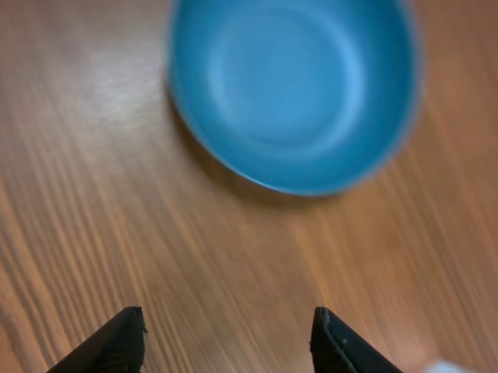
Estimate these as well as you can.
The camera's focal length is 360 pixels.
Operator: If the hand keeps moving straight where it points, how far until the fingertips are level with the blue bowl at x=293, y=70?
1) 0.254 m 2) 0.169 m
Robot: 1
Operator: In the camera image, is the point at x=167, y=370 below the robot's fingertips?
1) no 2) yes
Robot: 2
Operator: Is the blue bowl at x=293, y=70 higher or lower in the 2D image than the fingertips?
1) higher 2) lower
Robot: 1
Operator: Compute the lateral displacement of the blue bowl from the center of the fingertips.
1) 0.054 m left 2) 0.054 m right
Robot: 2
